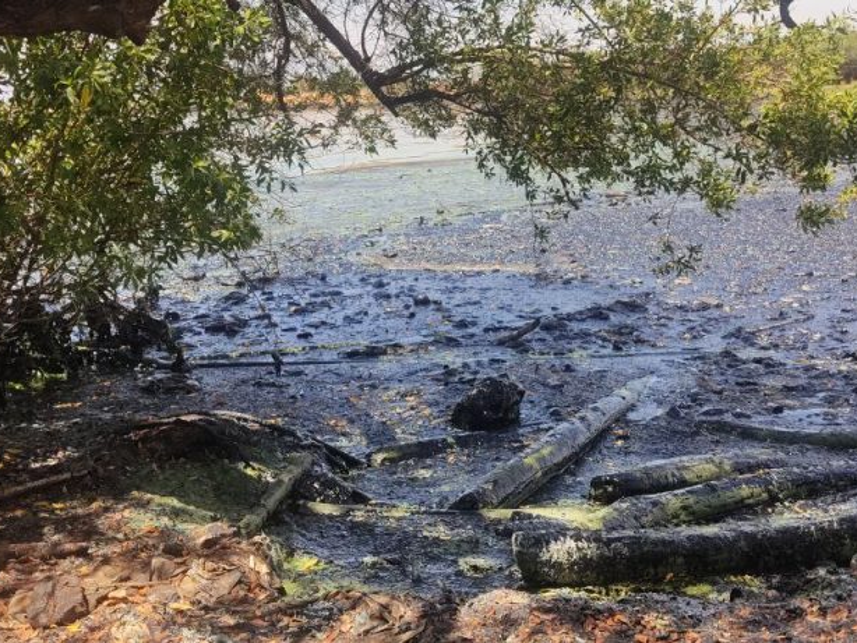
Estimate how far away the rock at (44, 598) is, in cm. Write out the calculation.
Opposite edges: (10, 613), (85, 590)
True size ~ 33.4 cm
Size in pixels = sqrt((85 - 10)**2 + (613 - 590)**2) = 78 px
Focal length ~ 1120 px
Distance from the camera = focal length * true size / size in pixels = 1120 * 33.4 / 78 = 479.6 cm
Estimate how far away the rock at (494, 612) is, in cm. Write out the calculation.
Opposite edges: (455, 615), (531, 615)
True size ~ 32.6 cm
Size in pixels = 531 - 455 = 76 px
Distance from the camera = focal length * true size / size in pixels = 1120 * 32.6 / 76 = 480.4 cm
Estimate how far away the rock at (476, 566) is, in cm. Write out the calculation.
Opposite edges: (456, 566), (501, 566)
True size ~ 23.2 cm
Size in pixels = 501 - 456 = 45 px
Distance from the camera = focal length * true size / size in pixels = 1120 * 23.2 / 45 = 577.4 cm
